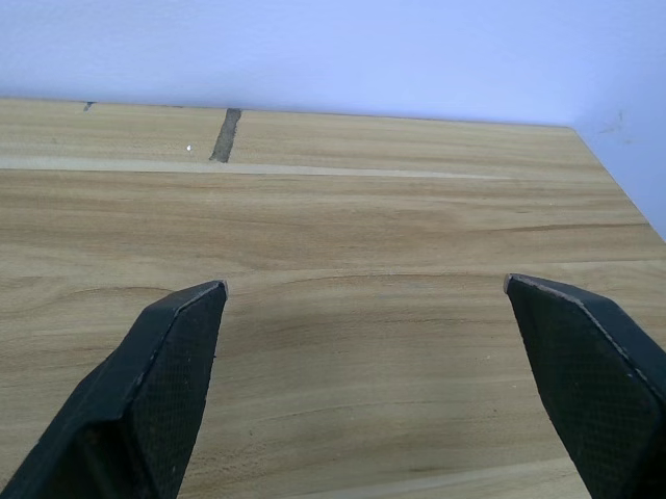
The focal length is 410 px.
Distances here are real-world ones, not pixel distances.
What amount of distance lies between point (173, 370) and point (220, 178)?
15.4 cm

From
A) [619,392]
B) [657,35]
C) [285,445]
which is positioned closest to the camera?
[619,392]

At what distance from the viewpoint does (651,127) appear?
0.961 feet

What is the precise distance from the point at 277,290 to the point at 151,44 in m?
0.148

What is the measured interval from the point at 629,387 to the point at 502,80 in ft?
0.764

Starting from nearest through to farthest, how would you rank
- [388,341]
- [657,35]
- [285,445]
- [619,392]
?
[619,392], [285,445], [388,341], [657,35]

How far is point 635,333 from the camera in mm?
67

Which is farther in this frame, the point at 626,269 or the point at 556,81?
the point at 556,81

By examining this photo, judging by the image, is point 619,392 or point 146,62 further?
point 146,62

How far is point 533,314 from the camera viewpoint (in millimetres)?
91

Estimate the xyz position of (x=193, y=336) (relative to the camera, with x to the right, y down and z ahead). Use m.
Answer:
(-0.027, 0.017, 0.079)

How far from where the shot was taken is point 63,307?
15.0 centimetres

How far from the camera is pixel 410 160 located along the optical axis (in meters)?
0.238

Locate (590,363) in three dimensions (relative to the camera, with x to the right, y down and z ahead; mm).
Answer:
(45, 20, 69)

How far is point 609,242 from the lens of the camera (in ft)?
0.726

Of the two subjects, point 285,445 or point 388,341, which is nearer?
point 285,445

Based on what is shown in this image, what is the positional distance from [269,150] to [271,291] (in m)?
0.093

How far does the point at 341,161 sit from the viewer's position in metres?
0.229

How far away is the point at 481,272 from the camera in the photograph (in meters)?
0.193

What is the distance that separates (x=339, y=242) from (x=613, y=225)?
0.165 meters

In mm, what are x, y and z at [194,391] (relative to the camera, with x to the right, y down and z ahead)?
(-26, 27, 76)

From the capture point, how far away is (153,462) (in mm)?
62

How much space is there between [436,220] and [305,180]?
0.236 feet
